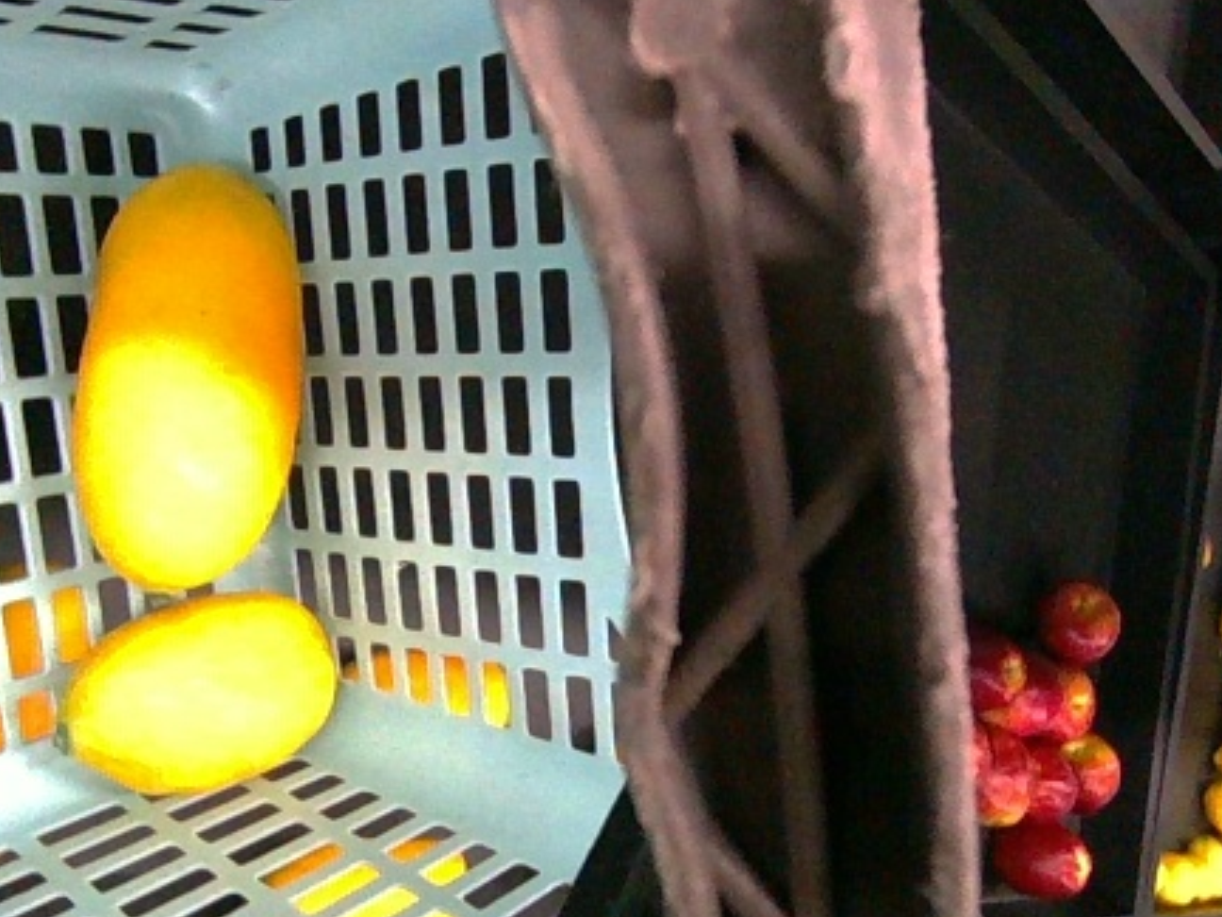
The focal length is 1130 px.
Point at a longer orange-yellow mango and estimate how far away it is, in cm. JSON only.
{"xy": [188, 372], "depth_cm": 27.5}
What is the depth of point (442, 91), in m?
0.273
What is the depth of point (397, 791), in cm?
31.4
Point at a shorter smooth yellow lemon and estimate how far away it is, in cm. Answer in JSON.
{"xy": [205, 691], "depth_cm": 30.1}
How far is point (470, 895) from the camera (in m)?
0.275
